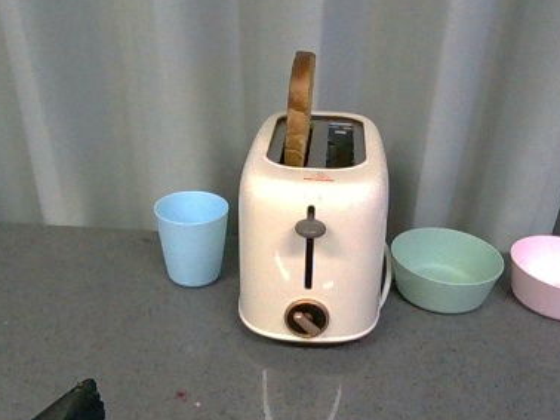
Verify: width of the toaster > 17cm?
no
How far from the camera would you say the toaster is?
46.8cm, roughly.
